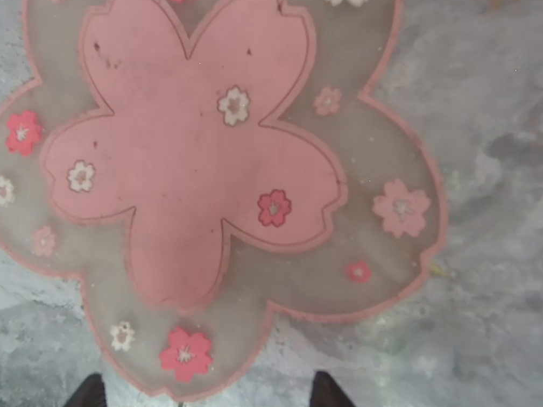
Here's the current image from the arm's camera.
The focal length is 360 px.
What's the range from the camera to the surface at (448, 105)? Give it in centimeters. 11.3cm, roughly.
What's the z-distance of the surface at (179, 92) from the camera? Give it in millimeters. Roughly 112mm.
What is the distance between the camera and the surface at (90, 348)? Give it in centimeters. 12.3cm from the camera.
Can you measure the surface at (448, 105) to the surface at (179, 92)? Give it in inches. 3.1in
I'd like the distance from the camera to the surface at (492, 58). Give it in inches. 4.4in, roughly.
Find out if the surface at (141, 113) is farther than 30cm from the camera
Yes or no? no
